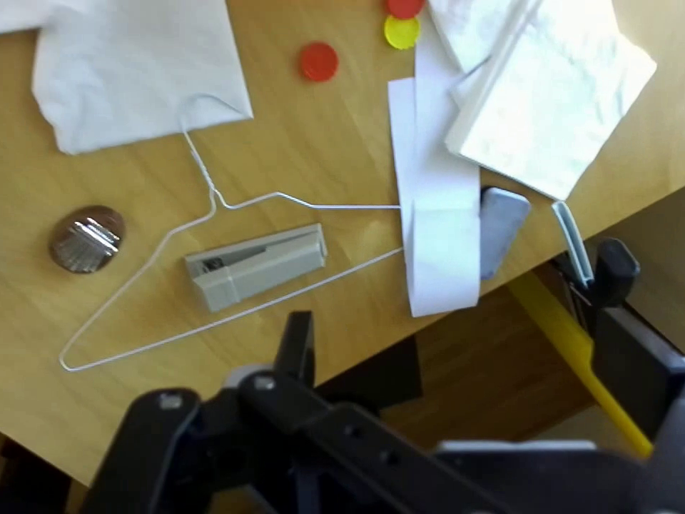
Measured from the camera, the spot at x=645, y=110 is 23 in away.
The scene depth at the spot at x=407, y=426 is 77 in.
From the viewpoint of this photo, the spot at x=54, y=412 is 24 in away.
From the look of it, the spot at x=284, y=62 is 18 in from the camera.
The distance from the spot at x=407, y=426 to the spot at x=645, y=110 is 63 in.
The distance between the lens and the spot at x=505, y=420 is 81 in.
